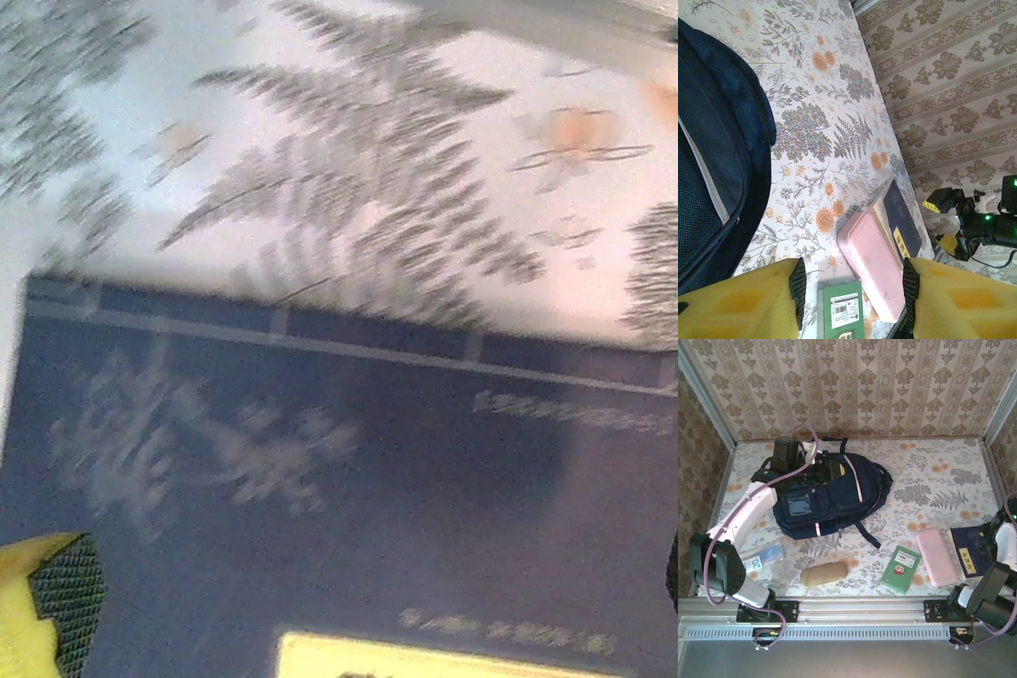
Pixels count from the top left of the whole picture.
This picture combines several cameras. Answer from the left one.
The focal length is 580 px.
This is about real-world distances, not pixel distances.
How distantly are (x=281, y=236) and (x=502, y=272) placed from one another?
2.30 inches

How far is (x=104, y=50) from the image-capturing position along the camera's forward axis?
0.15 metres

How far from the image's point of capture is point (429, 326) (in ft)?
0.48

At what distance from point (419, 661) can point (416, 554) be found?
0.097 ft

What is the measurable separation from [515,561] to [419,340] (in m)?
0.06

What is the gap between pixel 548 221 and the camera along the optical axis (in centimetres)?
14.5

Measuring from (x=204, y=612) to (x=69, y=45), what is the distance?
0.15 metres

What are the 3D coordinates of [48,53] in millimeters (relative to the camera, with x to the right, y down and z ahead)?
(-75, -74, 153)

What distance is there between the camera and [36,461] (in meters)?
0.16

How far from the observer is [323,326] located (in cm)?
14.7

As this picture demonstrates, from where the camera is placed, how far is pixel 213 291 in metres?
0.16

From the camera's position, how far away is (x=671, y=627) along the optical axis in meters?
0.15

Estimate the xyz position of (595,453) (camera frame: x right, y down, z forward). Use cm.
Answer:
(6.6, 2.9, 14.4)

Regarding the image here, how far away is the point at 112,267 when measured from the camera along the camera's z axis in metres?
0.16
